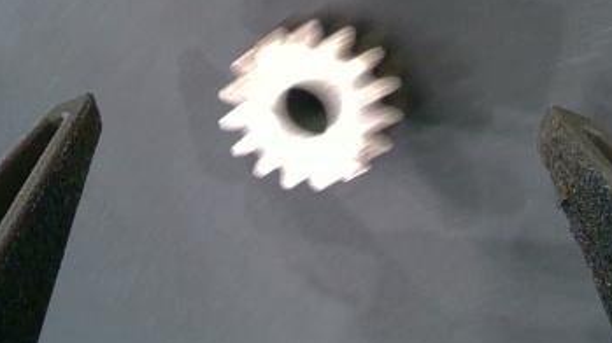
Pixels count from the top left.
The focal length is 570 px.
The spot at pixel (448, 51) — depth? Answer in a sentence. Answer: From the lens, the spot at pixel (448, 51) is about 6.0in away.
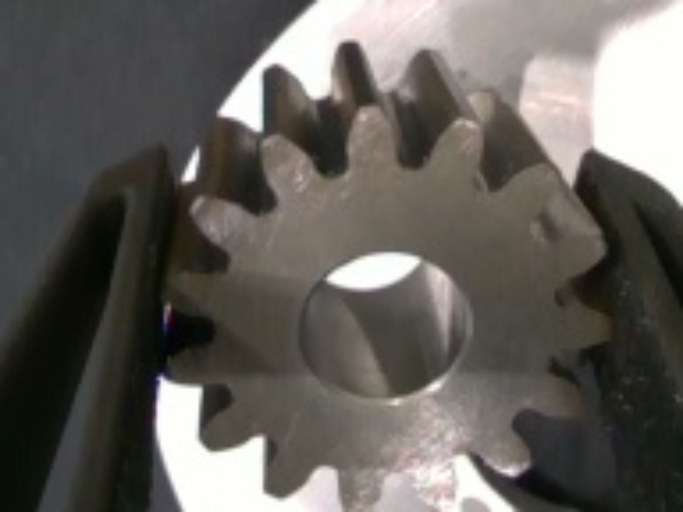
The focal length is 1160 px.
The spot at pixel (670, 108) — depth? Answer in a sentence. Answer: From the lens, the spot at pixel (670, 108) is about 5.9in away.
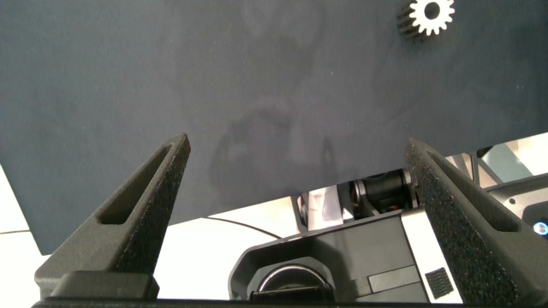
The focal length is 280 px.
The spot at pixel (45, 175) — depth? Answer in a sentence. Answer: From the lens, the spot at pixel (45, 175) is about 11.2in away.
